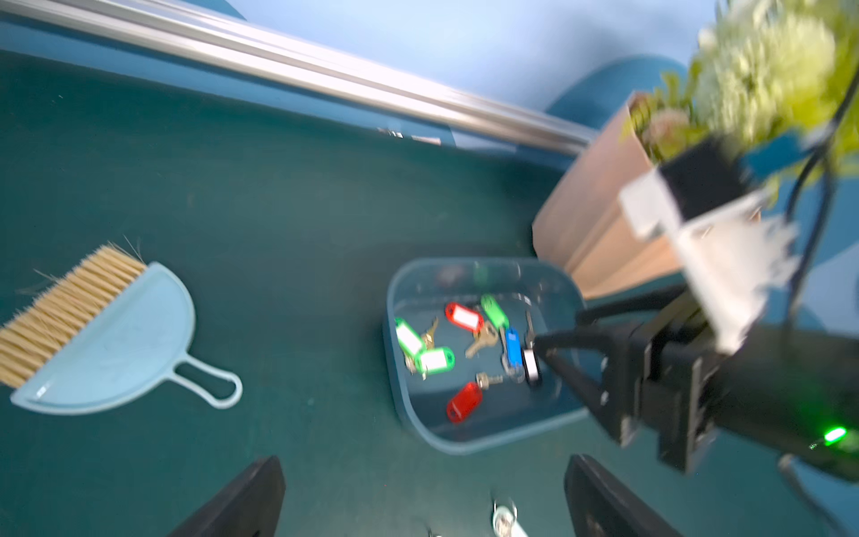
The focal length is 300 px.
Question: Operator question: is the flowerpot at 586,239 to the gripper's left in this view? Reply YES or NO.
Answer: NO

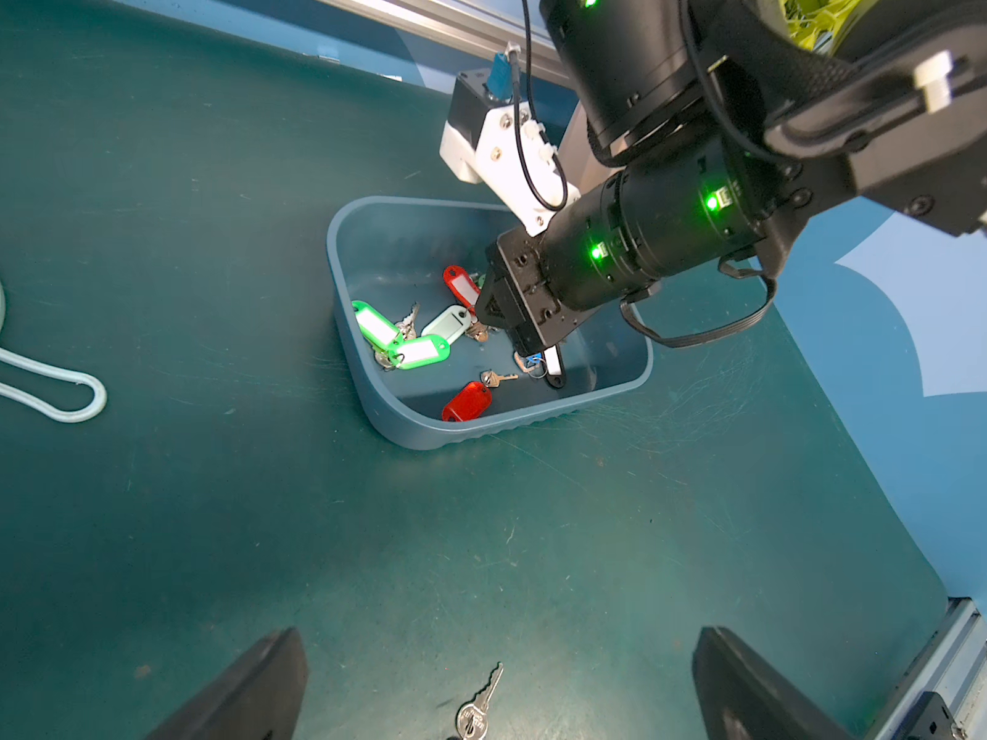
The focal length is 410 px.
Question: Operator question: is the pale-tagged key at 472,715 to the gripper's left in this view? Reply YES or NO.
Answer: YES

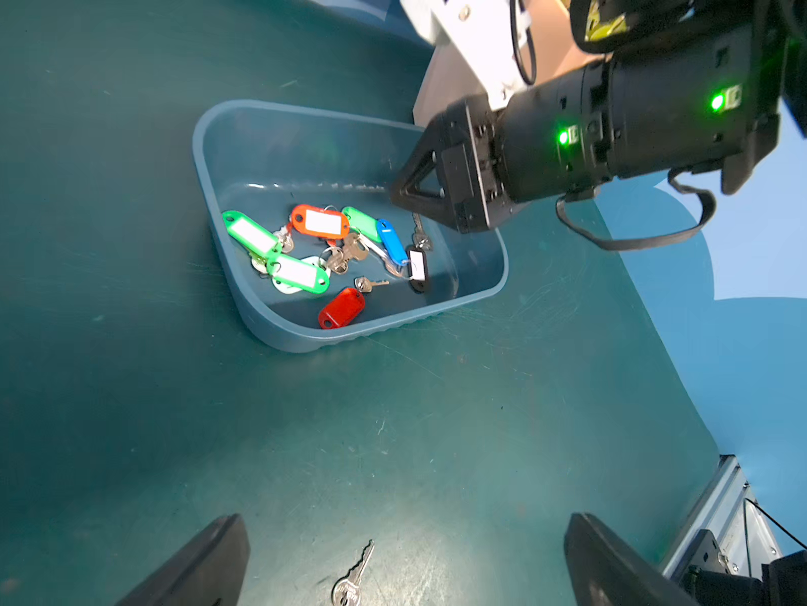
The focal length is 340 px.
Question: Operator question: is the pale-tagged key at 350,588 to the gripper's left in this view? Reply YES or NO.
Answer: YES

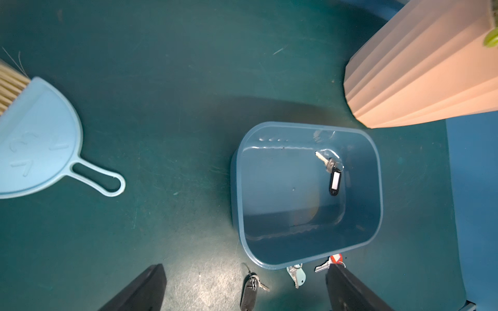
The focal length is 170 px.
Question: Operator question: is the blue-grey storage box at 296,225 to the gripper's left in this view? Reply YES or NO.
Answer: NO

